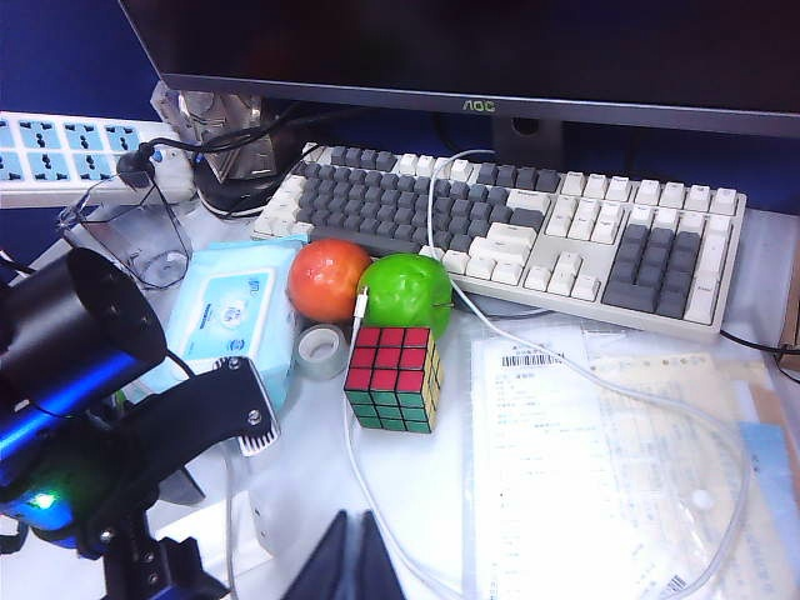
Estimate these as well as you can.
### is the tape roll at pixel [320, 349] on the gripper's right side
no

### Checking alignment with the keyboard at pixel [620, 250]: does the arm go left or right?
right

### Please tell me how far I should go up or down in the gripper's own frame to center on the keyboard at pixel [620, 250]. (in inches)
down 5.0 in

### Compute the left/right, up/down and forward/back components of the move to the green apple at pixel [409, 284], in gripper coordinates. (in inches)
right 0.2 in, down 5.5 in, forward 12.6 in

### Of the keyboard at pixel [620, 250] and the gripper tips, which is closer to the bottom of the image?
the gripper tips

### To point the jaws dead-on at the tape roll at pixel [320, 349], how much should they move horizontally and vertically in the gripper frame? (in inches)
left 2.9 in, down 8.5 in

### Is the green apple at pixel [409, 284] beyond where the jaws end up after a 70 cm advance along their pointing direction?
no

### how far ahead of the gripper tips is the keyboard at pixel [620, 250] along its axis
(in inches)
14.0 in

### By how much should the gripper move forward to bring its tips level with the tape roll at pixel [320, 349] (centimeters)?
33.7 cm

